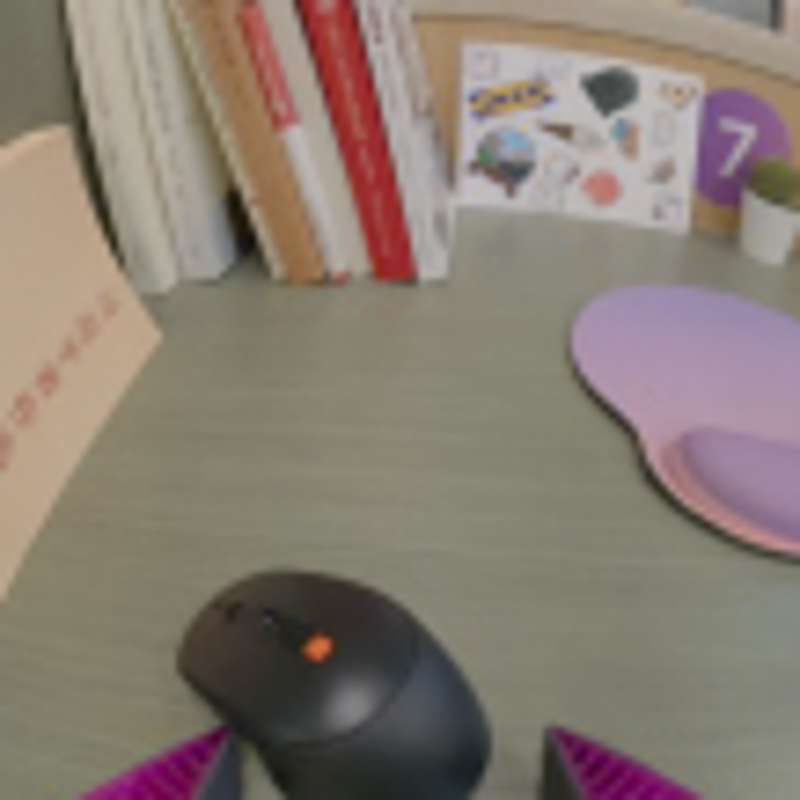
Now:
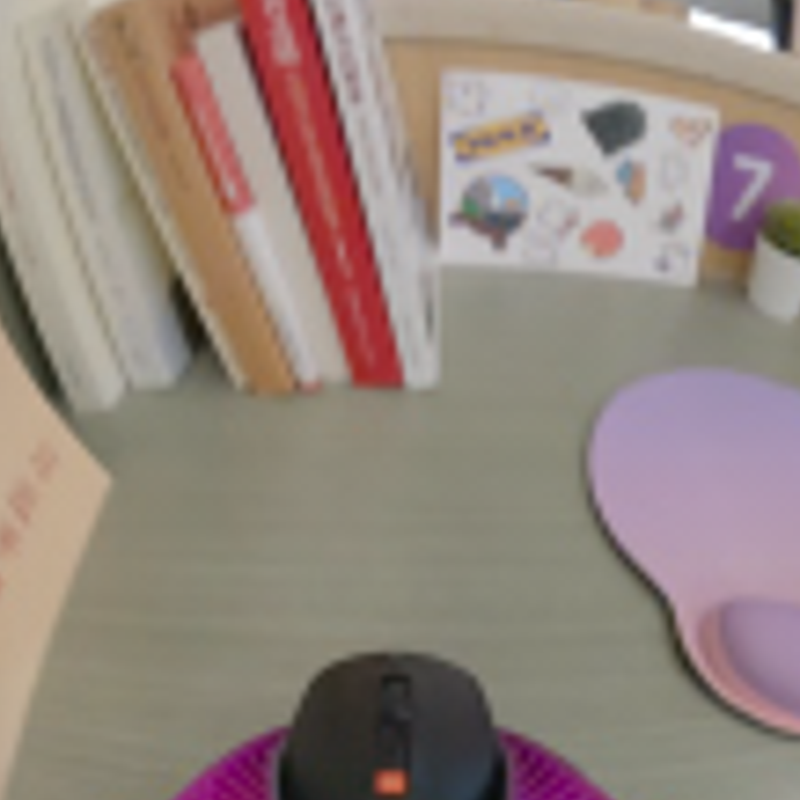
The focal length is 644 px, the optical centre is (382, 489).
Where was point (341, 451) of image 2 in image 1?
[359, 322]
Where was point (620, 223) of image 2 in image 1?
[617, 175]
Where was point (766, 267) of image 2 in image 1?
[753, 217]
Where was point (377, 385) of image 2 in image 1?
[395, 280]
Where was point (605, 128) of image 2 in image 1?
[602, 92]
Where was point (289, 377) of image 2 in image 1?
[320, 268]
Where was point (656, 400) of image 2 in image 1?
[639, 302]
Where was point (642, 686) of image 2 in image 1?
[609, 492]
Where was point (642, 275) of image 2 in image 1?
[639, 221]
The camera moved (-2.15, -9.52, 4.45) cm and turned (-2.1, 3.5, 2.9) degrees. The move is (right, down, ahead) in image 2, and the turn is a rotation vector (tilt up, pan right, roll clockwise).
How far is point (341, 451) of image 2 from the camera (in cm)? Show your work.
Match in image 1: (359, 322)
Lens distortion: small
Without the rotation = (359, 322) rotated by (2.1, -3.5, -2.9) degrees = (310, 298)
Disparity in y = 298 - 451 = -153 px
Pixels from centre = 298 - 489 = -191 px
Depth = (focal length * move down - pixels from centre * move ahead) / disparity = (644 * (-9.52) - (-191) * 4.45) / (-153) = (-6130.88 - (-849.95)) / (-153) = -5280.93 / (-153) = 34.5 cm
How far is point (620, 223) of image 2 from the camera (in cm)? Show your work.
Match in image 1: (617, 175)
Lens distortion: too large to triangulate
Depth: about 44.0 cm
